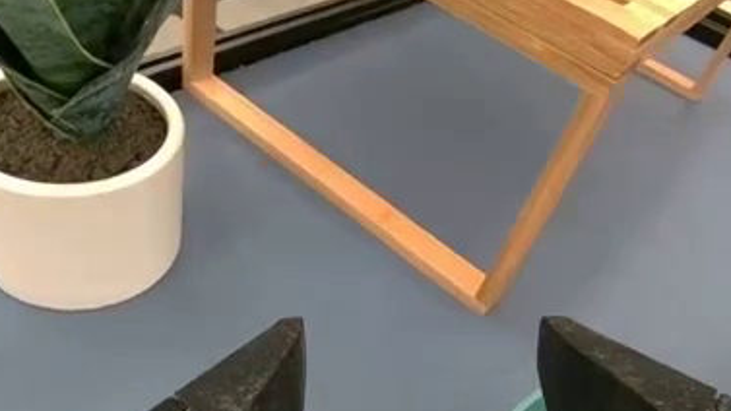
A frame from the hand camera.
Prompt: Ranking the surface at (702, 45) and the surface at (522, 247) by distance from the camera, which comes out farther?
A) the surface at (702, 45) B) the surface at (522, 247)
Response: A) the surface at (702, 45)

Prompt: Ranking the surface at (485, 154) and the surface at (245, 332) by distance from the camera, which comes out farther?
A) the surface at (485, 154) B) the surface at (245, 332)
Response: A) the surface at (485, 154)

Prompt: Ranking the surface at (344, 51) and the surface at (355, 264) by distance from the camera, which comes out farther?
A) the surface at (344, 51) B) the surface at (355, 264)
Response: A) the surface at (344, 51)

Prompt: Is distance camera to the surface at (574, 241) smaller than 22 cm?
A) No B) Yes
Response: A) No

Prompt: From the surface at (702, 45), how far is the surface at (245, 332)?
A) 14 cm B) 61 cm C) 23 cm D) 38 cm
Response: B) 61 cm

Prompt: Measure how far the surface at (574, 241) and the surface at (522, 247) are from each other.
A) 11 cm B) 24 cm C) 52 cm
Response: A) 11 cm

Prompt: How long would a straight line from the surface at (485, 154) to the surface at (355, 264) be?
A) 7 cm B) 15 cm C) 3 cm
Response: B) 15 cm

